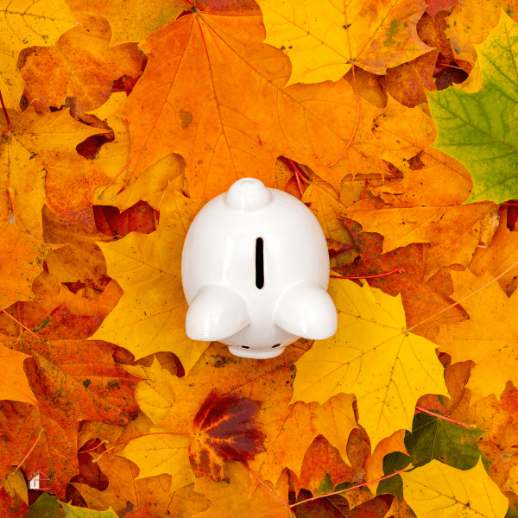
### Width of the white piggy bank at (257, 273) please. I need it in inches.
~3 in.

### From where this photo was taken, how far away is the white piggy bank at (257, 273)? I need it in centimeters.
~43 cm.

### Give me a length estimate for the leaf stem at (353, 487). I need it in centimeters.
~9 cm.

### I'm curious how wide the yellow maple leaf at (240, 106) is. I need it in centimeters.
~16 cm.

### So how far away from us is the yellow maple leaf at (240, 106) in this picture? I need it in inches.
~20 in.

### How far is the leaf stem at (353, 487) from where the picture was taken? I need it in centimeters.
~52 cm.

